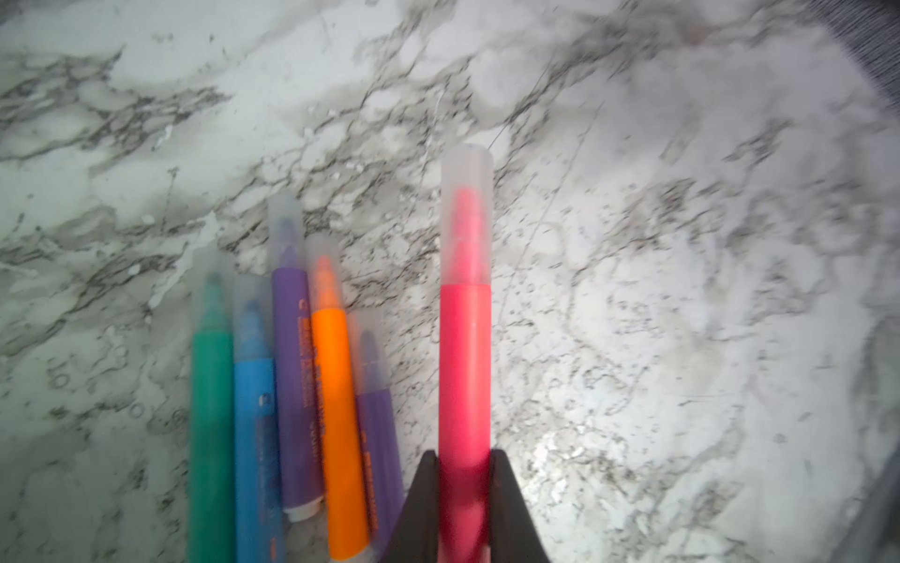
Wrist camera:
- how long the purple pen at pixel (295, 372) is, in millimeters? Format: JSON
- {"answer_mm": 138}
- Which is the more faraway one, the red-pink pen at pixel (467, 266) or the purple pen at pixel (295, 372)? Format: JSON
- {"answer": "purple pen"}
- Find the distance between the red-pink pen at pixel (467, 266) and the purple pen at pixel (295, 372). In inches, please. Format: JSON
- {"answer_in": 3.8}
